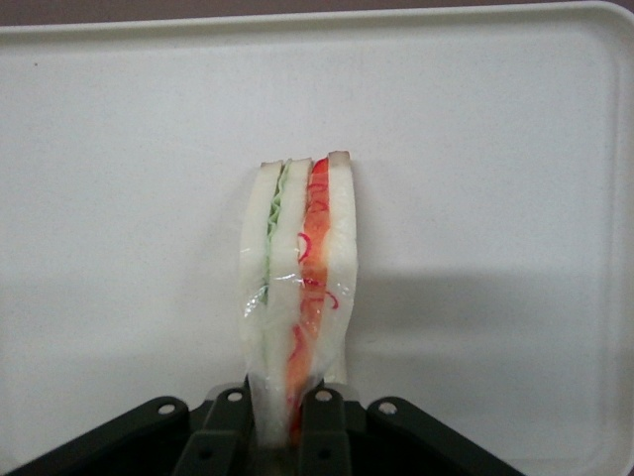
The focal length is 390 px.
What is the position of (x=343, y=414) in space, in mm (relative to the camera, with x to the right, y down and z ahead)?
(7, 48, 109)

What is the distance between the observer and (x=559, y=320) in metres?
0.214

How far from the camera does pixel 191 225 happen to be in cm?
21.5

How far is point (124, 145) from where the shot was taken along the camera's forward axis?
21.2 centimetres

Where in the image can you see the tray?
[495, 149]

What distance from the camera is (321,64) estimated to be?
0.206 metres

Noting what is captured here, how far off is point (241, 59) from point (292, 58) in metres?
0.028

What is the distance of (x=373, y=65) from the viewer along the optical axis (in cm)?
20.5

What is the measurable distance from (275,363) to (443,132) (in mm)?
152

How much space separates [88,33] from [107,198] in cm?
8.9

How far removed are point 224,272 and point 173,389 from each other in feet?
0.250

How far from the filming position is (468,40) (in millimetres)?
203

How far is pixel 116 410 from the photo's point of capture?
0.225 m

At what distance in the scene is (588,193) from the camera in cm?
20.8

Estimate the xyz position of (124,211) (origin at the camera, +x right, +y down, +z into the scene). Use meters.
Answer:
(-0.110, -0.018, 0.215)

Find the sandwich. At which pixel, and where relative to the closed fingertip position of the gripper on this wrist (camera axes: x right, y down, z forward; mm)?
(298, 258), offset (4, -47, -23)
